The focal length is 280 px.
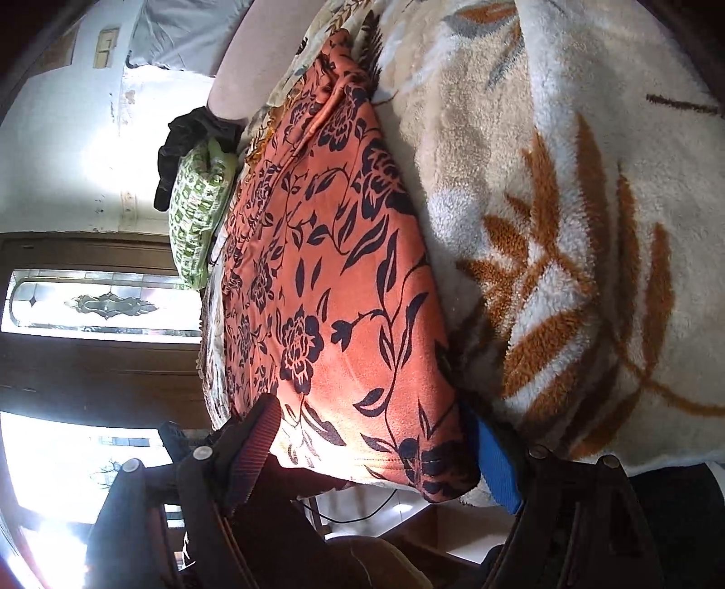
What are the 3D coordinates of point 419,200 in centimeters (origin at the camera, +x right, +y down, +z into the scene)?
(2.6, -5.9, 12.9)

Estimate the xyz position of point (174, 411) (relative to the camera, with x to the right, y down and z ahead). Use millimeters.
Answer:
(-899, 429, 1013)

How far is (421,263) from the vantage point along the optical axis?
0.118 metres

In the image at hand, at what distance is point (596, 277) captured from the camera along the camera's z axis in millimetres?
57

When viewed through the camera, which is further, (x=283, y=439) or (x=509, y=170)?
(x=283, y=439)

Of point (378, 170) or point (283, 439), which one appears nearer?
point (378, 170)

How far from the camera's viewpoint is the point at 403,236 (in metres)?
0.124

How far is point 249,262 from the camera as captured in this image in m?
0.359

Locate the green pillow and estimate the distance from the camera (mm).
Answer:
[195, 217], 641 mm

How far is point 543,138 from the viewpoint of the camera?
0.201 ft

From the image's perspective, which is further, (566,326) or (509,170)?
(509,170)

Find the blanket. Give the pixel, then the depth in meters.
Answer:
[566,226], 0.061 meters

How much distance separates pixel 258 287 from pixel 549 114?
1.044 feet

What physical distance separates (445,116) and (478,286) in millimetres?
91

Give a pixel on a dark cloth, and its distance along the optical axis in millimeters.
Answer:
(190,135), 554 millimeters

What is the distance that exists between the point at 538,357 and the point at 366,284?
0.097 m

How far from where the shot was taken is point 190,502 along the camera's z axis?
1.87 inches

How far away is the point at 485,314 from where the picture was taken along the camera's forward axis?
10.3 centimetres

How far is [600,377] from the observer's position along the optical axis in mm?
61

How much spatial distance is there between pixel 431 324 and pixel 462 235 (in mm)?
40
